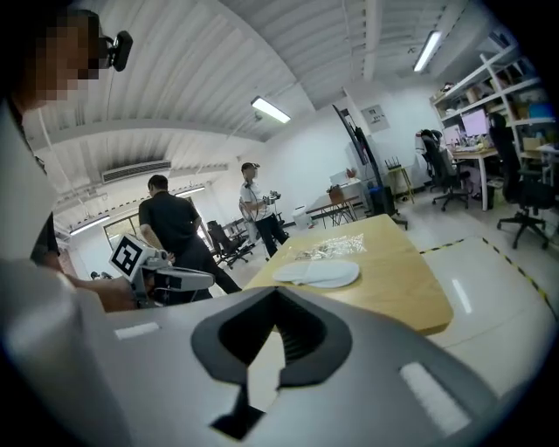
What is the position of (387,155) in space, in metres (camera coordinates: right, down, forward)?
(2.408, -1.463, 2.231)

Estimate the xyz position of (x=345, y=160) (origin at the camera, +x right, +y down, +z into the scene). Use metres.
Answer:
(1.654, -1.524, 2.864)

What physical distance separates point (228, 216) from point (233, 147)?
9.227 feet

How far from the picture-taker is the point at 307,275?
40.1 cm

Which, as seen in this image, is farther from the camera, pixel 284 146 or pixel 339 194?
pixel 284 146

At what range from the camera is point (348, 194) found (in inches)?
57.73

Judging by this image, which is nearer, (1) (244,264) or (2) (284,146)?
(1) (244,264)

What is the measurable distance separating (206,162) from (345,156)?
4008mm

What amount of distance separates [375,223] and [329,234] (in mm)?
236

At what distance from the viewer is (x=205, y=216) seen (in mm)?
5142

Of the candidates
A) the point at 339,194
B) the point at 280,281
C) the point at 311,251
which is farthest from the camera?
the point at 339,194

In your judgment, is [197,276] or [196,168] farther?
[196,168]

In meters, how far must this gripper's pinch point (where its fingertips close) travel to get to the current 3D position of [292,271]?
0.380

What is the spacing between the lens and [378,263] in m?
0.327

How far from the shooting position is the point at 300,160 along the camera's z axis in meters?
3.434

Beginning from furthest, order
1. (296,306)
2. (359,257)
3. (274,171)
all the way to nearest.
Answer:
(274,171), (359,257), (296,306)

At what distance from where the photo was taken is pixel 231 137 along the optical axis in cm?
275.9

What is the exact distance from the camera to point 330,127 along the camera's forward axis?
2.770 metres

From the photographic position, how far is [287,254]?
66.5cm

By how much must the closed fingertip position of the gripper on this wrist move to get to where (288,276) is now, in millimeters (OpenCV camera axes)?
(44, 140, 341)

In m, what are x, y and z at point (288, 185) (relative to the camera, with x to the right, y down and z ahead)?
(0.312, -1.089, 3.833)

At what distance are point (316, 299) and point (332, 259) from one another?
42.7cm

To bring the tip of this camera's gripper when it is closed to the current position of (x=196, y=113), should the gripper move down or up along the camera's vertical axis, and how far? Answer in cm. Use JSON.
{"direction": "up", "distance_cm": 196.8}

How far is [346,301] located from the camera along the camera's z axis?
269 mm

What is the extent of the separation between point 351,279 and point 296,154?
12.332 ft

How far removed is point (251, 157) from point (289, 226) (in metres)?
2.693

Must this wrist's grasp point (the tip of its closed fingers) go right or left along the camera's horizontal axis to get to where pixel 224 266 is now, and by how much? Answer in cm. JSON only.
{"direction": "left", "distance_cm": 138.0}
